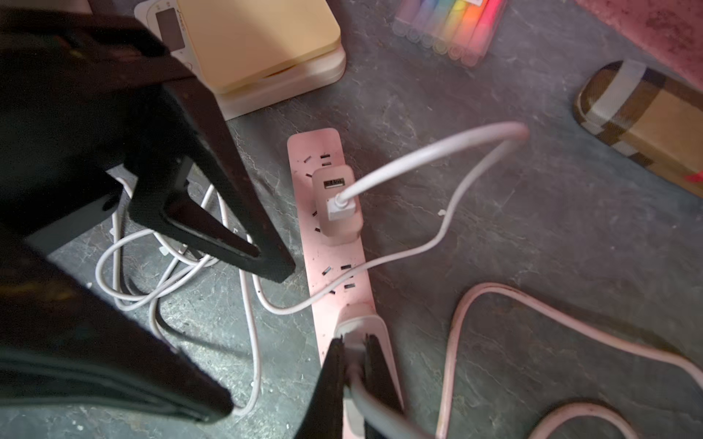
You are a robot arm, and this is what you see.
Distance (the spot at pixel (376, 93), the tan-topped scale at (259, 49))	11.2 cm
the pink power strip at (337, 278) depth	17.6 cm
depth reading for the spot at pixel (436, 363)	19.4 cm
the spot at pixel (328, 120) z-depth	23.9 cm
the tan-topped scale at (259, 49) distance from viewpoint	21.5 cm
